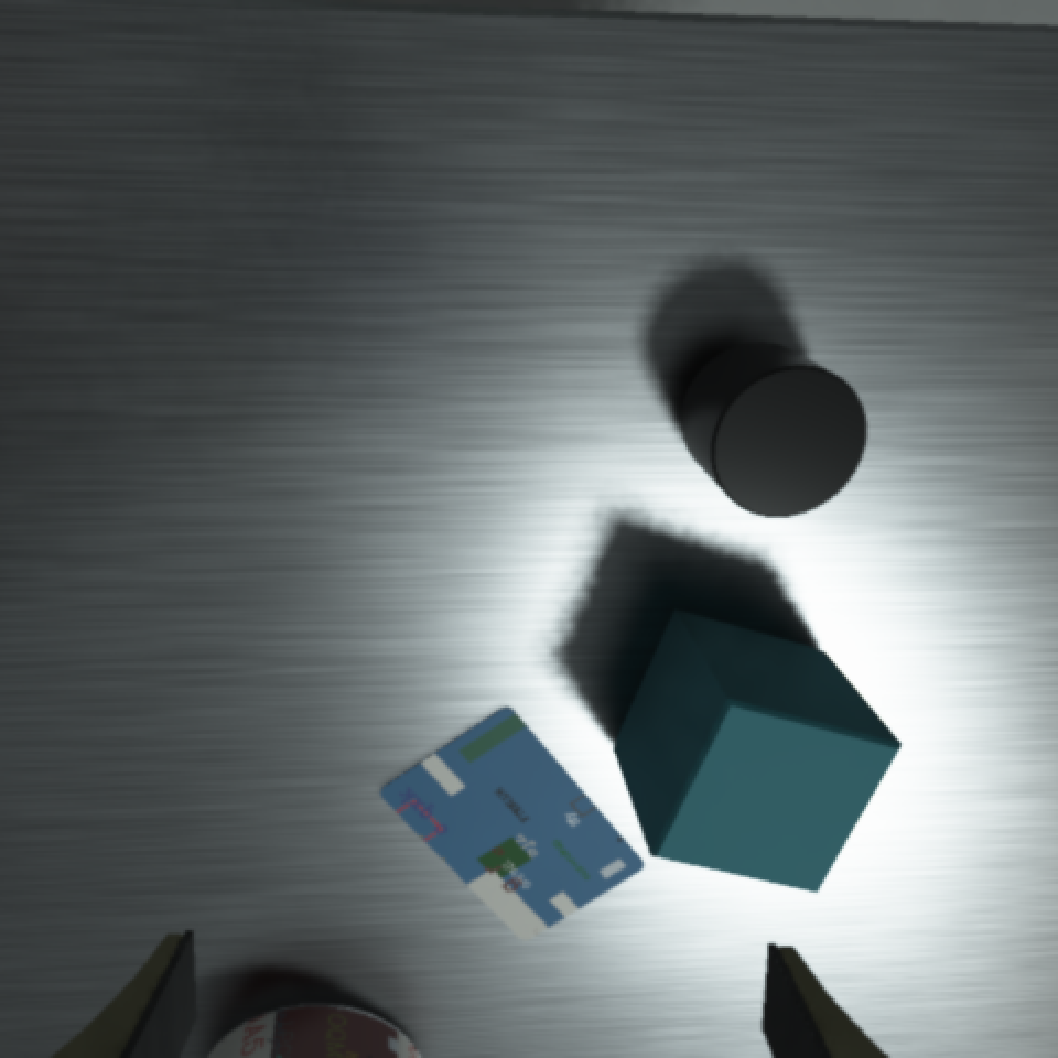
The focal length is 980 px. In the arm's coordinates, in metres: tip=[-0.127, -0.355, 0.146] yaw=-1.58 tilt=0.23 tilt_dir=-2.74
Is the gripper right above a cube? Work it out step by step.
Cube: at (750, 754)
Spot straight below the gripper: (438, 581)
Offset right in the picture ≈ 0.082 m
Offset up in the picture ≈ -0.028 m
Picture right, in the arm's axes = (cos(yaw), sin(yaw)) = (cos(-1.58), sin(-1.58)) = (-0.009, -1.000)
Picture up, in the arm's axes = (-sin(yaw), cos(yaw)) = (1.000, -0.009)
Move = offset right * picture right + offset up * picture up = 0.082 * (-0.009, -1.000) + (-0.028) * (1.000, -0.009) = (-0.029, -0.082) m
Target = tip + move = (-0.127, -0.355) + (-0.029, -0.082) = (-0.156, -0.437) m
Distance to move = sqrt((-0.029)^2 + (-0.082)^2) = 0.087 m
Lined up (within 0.02 m)? 0.087 >= 0.02, so no
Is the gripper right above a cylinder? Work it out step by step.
Cylinder: at (774, 428)
Spot straight below the gripper: (438, 581)
Offset right in the picture ≈ 0.086 m
Offset up in the picture ≈ 0.057 m
Picture right, in the arm's axes = (cos(yaw), sin(yaw)) = (cos(-1.58), sin(-1.58)) = (-0.009, -1.000)
Picture up, in the arm's axes = (-sin(yaw), cos(yaw)) = (1.000, -0.009)
Move = offset right * picture right + offset up * picture up = 0.086 * (-0.009, -1.000) + 0.057 * (1.000, -0.009) = (0.056, -0.087) m
Target = tip + move = (-0.127, -0.355) + (0.056, -0.087) = (-0.071, -0.442) m
Distance to move = sqrt(0.056^2 + (-0.087)^2) = 0.103 m
Lined up (within 0.02 m)? 0.103 >= 0.02, so no
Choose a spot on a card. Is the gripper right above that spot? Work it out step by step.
Card: at (512, 825)
Spot straight below the gripper: (438, 581)
Offset right in the picture ≈ 0.025 m
Offset up in the picture ≈ -0.093 m
Picture right, in the arm's axes = (cos(yaw), sin(yaw)) = (cos(-1.58), sin(-1.58)) = (-0.009, -1.000)
Picture up, in the arm's axes = (-sin(yaw), cos(yaw)) = (1.000, -0.009)
Move = offset right * picture right + offset up * picture up = 0.025 * (-0.009, -1.000) + (-0.093) * (1.000, -0.009) = (-0.093, -0.024) m
Target = tip + move = (-0.127, -0.355) + (-0.093, -0.024) = (-0.220, -0.379) m
Distance to move = sqrt((-0.093)^2 + (-0.024)^2) = 0.096 m
Lined up (within 0.02 m)? 0.096 >= 0.02, so no
